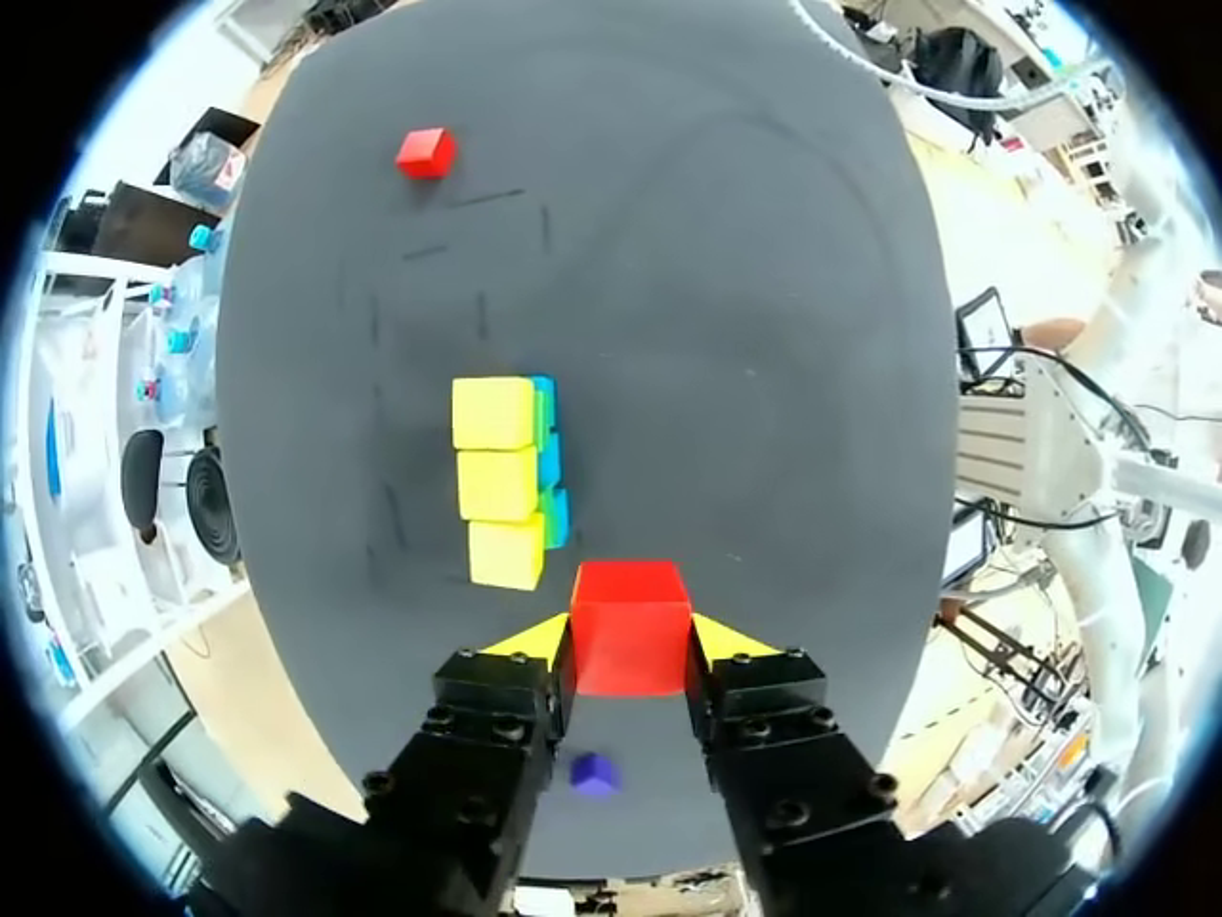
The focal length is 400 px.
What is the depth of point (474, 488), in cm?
16.5
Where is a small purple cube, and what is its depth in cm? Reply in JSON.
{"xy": [592, 774], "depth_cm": 27.2}
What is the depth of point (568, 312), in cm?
24.0
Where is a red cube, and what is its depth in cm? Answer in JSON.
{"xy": [631, 612], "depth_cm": 9.4}
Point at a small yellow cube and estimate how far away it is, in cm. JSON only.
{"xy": [499, 482], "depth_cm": 16.6}
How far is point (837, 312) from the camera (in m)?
0.248
